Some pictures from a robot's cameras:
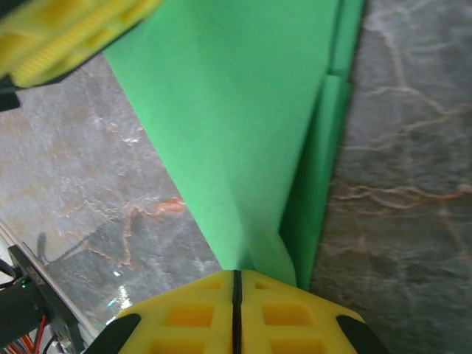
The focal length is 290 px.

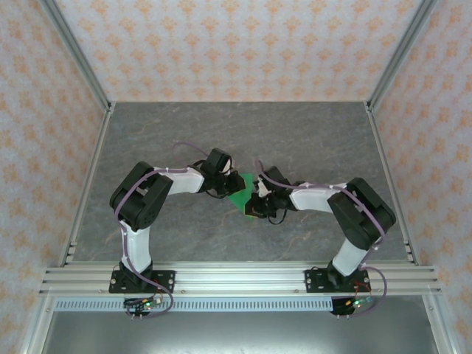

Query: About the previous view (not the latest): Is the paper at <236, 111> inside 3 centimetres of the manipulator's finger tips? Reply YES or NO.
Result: NO
